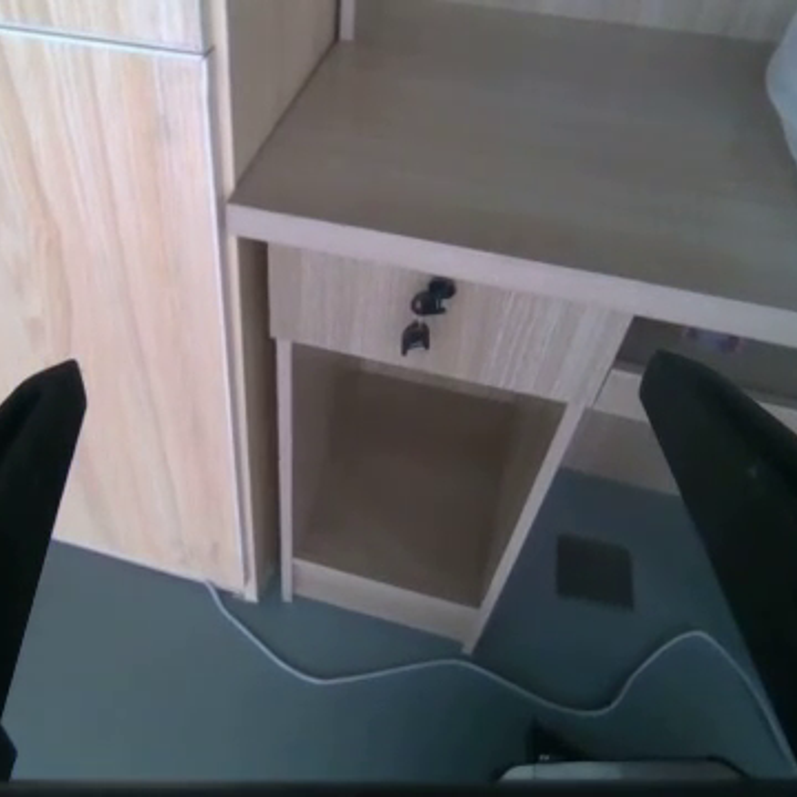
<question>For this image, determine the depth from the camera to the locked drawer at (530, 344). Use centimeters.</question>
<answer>59.5 centimeters</answer>
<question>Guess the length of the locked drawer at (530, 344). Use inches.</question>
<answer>11.3 inches</answer>
